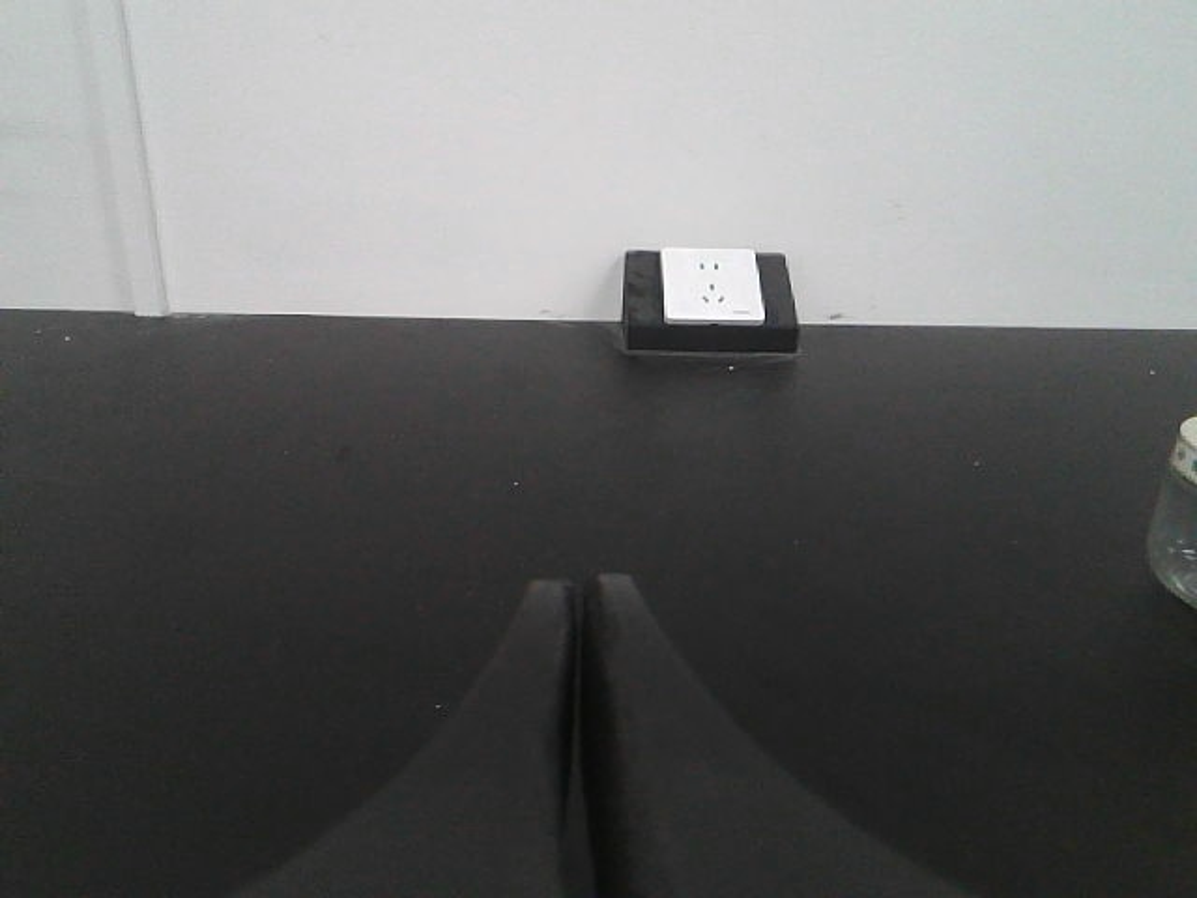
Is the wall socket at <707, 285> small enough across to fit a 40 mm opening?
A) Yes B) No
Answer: B)
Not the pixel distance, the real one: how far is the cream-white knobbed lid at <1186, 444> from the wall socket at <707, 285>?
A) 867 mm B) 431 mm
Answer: B)
